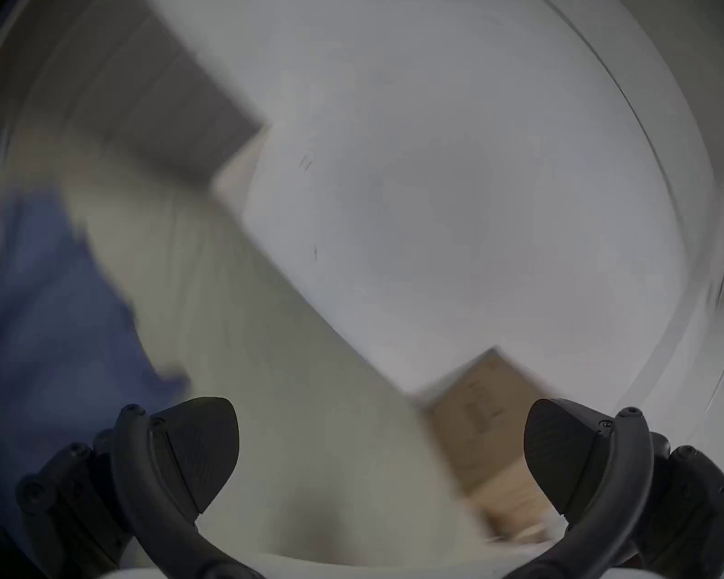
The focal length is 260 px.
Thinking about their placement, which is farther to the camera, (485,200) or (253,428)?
(485,200)

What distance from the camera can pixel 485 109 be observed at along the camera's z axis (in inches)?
38.71

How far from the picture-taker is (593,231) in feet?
3.458

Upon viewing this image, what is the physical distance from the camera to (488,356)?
117.7 cm

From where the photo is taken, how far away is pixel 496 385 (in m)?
1.018

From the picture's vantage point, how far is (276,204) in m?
1.093

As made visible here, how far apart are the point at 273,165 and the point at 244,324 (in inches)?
31.83

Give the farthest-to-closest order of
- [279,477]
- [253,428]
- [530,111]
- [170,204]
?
[530,111] > [170,204] > [253,428] > [279,477]

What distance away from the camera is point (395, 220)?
42.96 inches

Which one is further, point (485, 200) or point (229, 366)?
point (485, 200)

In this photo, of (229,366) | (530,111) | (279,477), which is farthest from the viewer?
(530,111)

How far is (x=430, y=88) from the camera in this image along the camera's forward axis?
3.208 ft

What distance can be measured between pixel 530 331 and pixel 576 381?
0.589 meters

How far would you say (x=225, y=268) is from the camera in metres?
0.714

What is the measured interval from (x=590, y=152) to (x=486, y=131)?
2.465ft

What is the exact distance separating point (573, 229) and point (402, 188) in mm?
971

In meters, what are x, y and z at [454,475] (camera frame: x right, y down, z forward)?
(0.317, 0.683, 0.746)

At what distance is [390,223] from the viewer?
3.587ft

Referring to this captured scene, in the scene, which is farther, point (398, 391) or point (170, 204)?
point (398, 391)

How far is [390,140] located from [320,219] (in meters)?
0.479

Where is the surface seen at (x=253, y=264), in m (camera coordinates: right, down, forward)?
(-0.403, -0.088, 0.912)

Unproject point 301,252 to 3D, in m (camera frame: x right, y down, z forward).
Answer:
(-0.271, -0.162, 1.124)

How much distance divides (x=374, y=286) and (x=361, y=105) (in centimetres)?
85.2
